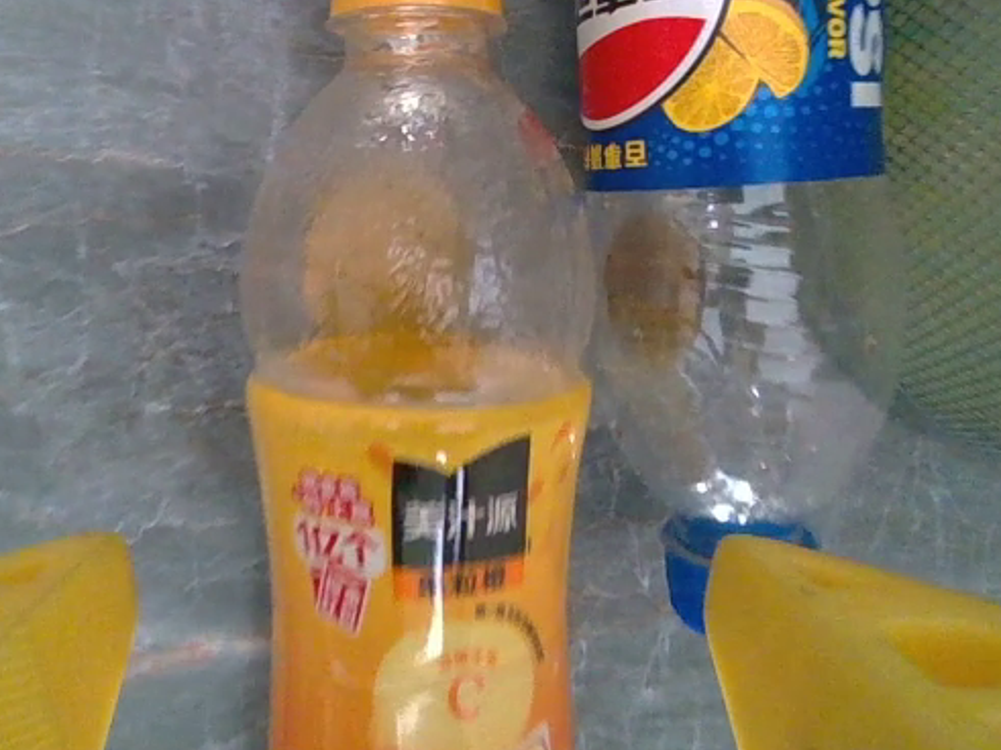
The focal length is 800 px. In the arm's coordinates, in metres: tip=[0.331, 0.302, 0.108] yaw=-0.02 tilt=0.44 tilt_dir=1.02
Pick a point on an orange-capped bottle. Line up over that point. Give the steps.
Orange-capped bottle: at (423, 402)
Where the gripper would land: (379, 489)
Offset right in the image: about 0.007 m
Offset up in the image: about 0.013 m
Image right, in the arm's axes = (cos(yaw), sin(yaw)) = (cos(-0.02), sin(-0.02)) = (1.000, -0.020)
Image up, in the arm's axes = (-sin(yaw), cos(yaw)) = (0.020, 1.000)
Move = offset right * image right + offset up * image up = 0.007 * (1.000, -0.020) + 0.013 * (0.020, 1.000) = (0.007, 0.013) m
Goal = tip + move = (0.331, 0.302) + (0.007, 0.013) = (0.338, 0.315) m
Distance to move = sqrt(0.007^2 + 0.013^2) = 0.015 m
Lined up before moving (within 0.02 m)? 0.015 < 0.02, so yes
